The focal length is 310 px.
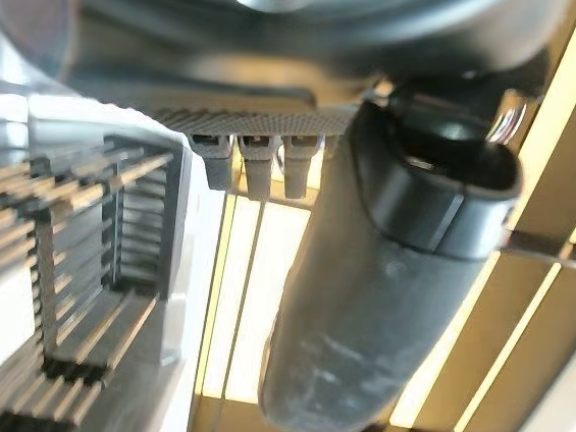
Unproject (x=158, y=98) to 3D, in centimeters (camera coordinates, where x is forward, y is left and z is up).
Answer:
(6.2, 2.5, 2.3)

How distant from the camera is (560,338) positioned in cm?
64.9

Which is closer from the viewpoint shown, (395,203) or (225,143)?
(395,203)

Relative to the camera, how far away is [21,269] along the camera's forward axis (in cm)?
24.2

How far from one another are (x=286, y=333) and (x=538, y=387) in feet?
3.007

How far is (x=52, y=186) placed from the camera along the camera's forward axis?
0.684ft

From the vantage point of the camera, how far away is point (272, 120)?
0.075 meters

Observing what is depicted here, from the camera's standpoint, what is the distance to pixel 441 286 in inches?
1.91

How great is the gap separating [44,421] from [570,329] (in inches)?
34.97

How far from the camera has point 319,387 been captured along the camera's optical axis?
0.064m

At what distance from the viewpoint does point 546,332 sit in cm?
67.8

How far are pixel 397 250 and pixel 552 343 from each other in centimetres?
88.4

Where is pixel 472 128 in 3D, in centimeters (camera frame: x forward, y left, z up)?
(5.0, -3.0, 1.4)

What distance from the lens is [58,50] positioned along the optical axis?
0.173ft

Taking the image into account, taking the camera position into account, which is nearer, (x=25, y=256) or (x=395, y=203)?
(x=395, y=203)

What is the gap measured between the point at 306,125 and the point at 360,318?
0.047 m

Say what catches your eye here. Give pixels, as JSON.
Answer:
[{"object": "rack", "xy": [58, 272]}]
